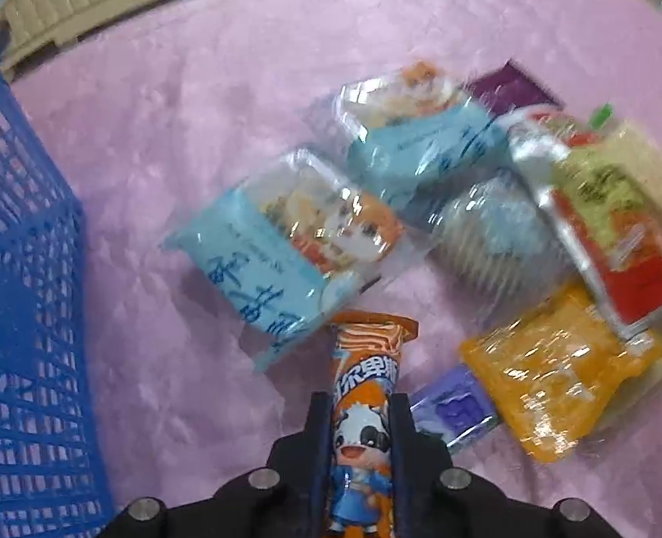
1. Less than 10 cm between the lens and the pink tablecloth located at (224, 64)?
No
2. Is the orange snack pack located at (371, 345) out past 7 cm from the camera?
Yes
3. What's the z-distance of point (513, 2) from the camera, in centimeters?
27.2 cm
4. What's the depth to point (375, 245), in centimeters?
13.1 cm
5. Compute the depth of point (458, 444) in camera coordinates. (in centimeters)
11.1 cm
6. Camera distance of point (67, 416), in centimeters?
13.2 cm
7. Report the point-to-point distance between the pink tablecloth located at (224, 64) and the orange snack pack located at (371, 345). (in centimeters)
21.5 cm
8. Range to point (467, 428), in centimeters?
11.3 cm
